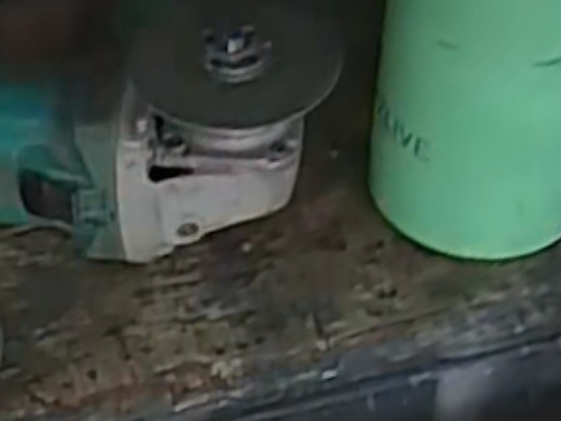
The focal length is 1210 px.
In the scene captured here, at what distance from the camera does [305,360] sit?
1.502 feet

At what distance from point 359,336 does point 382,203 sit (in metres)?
0.06

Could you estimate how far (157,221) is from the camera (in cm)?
44.6

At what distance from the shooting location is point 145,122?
1.399 ft

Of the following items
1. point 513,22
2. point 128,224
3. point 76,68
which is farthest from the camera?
point 76,68

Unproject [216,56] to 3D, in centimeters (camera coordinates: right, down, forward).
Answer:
(-2.2, -5.4, 42.3)

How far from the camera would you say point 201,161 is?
0.44m

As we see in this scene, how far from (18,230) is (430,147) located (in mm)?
166

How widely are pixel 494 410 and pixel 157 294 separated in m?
0.15

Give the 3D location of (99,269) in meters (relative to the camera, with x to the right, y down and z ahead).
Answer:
(-0.071, 0.023, 0.472)

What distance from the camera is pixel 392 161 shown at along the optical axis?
0.47 m

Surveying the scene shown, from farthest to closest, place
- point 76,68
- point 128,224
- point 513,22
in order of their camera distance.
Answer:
point 76,68 → point 128,224 → point 513,22

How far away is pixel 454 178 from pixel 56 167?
149mm

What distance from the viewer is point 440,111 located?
44.3 cm

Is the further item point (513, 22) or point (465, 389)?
point (465, 389)

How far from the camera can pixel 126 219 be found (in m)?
0.45

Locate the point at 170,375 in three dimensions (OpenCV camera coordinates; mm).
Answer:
(-41, 62, 448)

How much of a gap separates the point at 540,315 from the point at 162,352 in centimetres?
14.7

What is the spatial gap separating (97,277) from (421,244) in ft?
0.42

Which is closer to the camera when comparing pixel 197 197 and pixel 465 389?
pixel 197 197

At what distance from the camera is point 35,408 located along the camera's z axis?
435 mm

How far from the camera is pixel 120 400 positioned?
1.451ft

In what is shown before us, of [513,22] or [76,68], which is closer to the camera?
[513,22]
